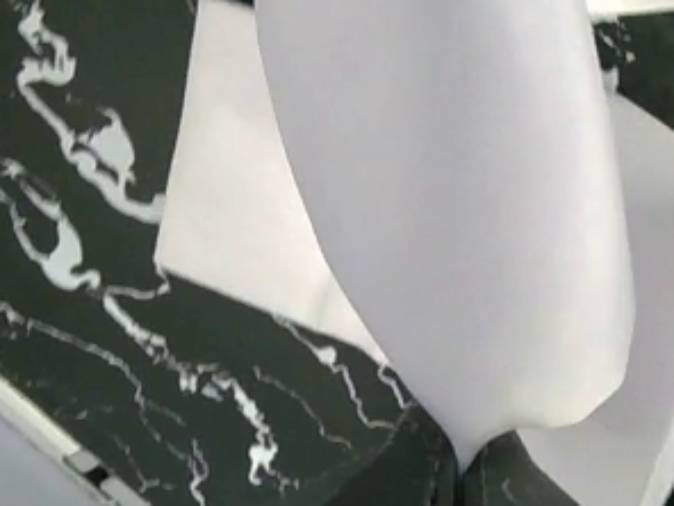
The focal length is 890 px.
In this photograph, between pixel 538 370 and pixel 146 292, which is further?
pixel 146 292

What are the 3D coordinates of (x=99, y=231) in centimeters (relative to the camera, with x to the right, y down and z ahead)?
(-7.6, -0.7, 30.6)

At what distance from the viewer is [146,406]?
1.129 feet

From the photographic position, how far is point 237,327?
0.317 metres

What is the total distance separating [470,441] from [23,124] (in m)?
0.219

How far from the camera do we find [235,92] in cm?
27.0

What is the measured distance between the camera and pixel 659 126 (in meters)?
0.229

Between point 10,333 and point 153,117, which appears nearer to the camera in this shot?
point 153,117

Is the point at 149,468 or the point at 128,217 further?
the point at 149,468

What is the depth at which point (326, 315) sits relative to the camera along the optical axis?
0.307 meters

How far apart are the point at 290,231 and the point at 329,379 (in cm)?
6.1

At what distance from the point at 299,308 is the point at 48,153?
92 mm

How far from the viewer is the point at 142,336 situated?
12.84 inches

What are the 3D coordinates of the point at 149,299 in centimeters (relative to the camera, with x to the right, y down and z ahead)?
(-6.3, 1.6, 31.7)

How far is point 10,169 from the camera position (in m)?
0.299

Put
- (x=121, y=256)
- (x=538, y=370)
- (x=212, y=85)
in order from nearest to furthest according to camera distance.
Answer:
(x=538, y=370) < (x=212, y=85) < (x=121, y=256)

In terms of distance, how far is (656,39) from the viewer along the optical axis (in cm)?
23.9

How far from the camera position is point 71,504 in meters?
0.392

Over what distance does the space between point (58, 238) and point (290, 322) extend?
3.17 inches

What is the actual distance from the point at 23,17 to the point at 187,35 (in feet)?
0.154

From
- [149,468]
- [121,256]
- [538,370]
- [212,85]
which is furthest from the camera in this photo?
[149,468]

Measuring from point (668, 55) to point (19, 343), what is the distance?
243 mm

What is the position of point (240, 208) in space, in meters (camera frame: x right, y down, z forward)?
(-0.030, -0.014, 0.292)
